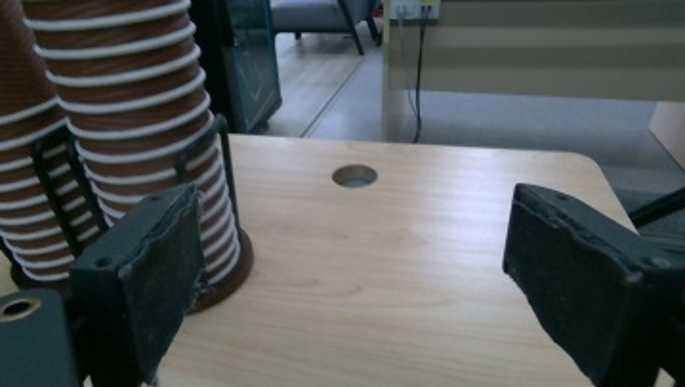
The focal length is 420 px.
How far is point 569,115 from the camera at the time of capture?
7.101ft

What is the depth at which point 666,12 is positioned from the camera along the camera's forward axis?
131.7cm

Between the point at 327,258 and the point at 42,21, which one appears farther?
the point at 327,258

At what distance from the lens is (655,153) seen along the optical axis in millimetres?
1804

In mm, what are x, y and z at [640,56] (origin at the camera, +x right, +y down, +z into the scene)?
(966, -448, 1387)

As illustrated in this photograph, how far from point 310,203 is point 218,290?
141 mm

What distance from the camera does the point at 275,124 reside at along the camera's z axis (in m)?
2.21

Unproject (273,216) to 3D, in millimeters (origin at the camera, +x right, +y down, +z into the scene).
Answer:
(-66, 22, 394)

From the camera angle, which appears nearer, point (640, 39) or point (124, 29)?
point (124, 29)

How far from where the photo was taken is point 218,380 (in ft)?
0.82

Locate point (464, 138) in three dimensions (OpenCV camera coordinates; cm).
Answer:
(57.4, -26.3, 198.6)

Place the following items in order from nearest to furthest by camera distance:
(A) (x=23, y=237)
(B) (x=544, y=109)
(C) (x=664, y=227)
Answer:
(A) (x=23, y=237)
(C) (x=664, y=227)
(B) (x=544, y=109)

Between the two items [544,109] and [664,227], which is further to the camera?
[544,109]

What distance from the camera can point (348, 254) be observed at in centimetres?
34.4

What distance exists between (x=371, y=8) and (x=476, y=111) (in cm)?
178.7

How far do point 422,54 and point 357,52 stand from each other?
6.594 feet

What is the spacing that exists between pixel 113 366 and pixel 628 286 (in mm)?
84

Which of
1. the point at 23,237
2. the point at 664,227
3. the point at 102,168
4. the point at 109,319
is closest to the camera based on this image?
the point at 109,319

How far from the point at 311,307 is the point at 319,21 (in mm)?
3374

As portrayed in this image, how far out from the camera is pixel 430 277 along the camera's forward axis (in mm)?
320

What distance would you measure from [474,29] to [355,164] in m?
1.19

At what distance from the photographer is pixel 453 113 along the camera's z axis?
2.24 meters

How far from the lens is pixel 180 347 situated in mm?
271
